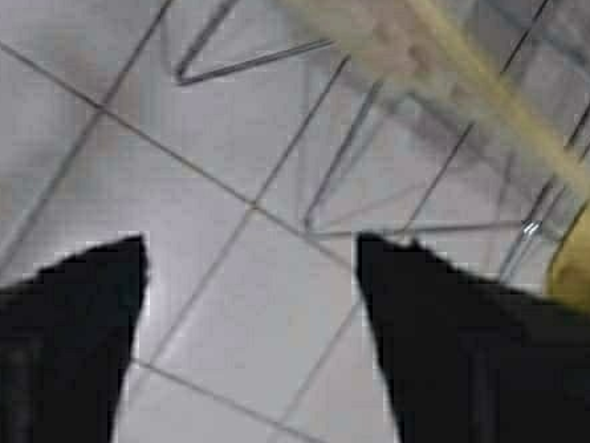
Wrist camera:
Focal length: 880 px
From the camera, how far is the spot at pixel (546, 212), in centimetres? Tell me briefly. From where the picture was taken, the spot at pixel (546, 212) is about 149.9 centimetres away.
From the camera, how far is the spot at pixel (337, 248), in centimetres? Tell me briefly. From where the picture was taken, the spot at pixel (337, 248) is about 129.9 centimetres away.
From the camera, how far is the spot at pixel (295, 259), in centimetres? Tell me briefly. From where the picture was taken, the spot at pixel (295, 259) is about 126.6 centimetres away.
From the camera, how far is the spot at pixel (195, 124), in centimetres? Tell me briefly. From where the picture was taken, the spot at pixel (195, 124) is about 115.7 centimetres away.
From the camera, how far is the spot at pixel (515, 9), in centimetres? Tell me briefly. From where the picture was taken, the spot at pixel (515, 9) is about 134.2 centimetres away.
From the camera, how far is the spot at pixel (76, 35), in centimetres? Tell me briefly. From where the picture was taken, the spot at pixel (76, 35) is about 105.8 centimetres away.
